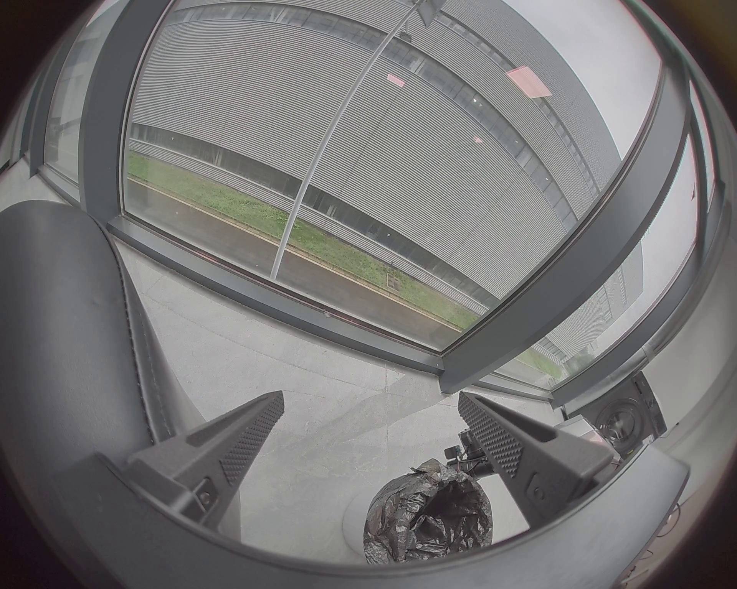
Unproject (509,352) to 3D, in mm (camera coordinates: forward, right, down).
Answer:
(488, 404, 159)

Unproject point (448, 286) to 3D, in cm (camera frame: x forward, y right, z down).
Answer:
(55.7, 23.0, -3.0)

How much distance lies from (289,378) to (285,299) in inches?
8.01

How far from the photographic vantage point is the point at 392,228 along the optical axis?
444 mm

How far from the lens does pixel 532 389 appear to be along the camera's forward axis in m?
0.867

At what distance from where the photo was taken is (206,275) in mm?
412

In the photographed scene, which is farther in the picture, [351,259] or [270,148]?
[351,259]

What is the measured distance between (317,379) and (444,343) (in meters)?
0.466

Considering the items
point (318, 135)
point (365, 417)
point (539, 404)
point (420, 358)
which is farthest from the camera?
point (539, 404)

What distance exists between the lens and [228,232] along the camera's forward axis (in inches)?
16.64

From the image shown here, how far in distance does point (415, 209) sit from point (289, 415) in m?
0.518

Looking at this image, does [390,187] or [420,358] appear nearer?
[390,187]

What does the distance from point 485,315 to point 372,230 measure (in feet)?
1.522

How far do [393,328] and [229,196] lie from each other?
579 millimetres

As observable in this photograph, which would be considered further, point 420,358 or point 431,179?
point 420,358

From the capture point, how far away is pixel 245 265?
1.581 feet

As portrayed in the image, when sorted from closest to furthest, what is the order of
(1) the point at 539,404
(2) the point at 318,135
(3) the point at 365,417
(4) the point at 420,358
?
(2) the point at 318,135
(3) the point at 365,417
(4) the point at 420,358
(1) the point at 539,404

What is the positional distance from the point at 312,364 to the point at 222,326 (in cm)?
23.5

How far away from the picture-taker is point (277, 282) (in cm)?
51.4

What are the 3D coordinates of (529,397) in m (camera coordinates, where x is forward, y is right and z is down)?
(0.854, 0.901, 0.565)

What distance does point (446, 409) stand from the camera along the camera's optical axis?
1.884 ft

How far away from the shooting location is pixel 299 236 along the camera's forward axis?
1.481ft

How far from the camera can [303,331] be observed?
20.15 inches
